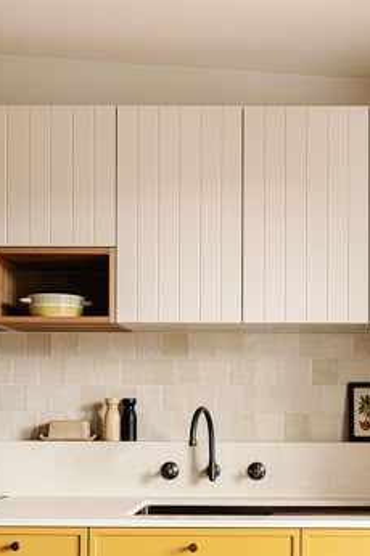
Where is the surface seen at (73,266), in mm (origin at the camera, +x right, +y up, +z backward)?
(-417, 37, -3230)

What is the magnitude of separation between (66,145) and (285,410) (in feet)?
4.04

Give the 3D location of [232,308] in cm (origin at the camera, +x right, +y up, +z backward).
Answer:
(16, -10, -285)

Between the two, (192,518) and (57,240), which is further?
(57,240)

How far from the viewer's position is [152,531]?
2.46 m

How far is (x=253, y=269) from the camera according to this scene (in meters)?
2.87

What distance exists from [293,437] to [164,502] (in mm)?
553

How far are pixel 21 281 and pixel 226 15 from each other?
1.21 meters

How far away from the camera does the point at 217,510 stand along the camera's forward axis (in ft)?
9.76

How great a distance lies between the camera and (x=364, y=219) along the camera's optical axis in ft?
9.39

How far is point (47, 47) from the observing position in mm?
3203

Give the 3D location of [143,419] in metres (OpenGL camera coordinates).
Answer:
(-0.16, -0.54, -3.18)

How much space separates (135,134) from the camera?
9.72 ft

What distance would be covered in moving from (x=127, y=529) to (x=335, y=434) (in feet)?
3.29

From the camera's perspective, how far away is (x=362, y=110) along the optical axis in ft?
9.59

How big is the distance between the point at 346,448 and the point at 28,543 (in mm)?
1220

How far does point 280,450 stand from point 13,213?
127cm

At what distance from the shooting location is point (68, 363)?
10.6 feet

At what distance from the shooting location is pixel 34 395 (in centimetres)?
323

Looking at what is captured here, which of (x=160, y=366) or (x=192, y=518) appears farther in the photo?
(x=160, y=366)

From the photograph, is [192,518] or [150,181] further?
[150,181]
